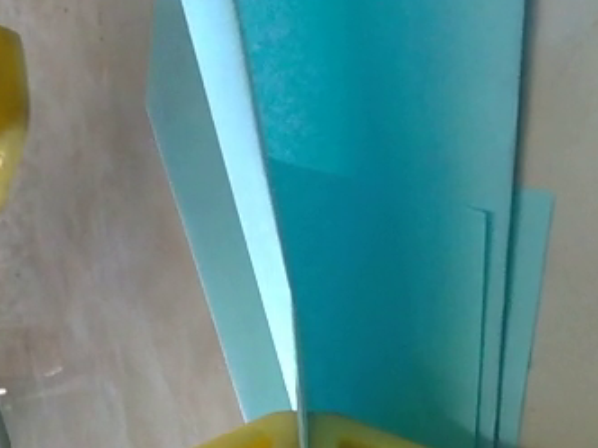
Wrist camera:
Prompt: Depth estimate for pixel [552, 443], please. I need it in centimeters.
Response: 7.7 centimeters or so.

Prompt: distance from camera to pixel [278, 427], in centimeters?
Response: That's 8.6 centimeters.

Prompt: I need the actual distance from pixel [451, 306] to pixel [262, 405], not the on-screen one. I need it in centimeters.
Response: ~5.0 centimeters

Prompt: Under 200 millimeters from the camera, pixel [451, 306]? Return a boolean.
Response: true

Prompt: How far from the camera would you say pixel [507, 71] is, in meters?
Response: I'd say 0.077 meters.

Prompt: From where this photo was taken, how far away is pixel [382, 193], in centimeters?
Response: The camera is 9.3 centimeters from pixel [382, 193].

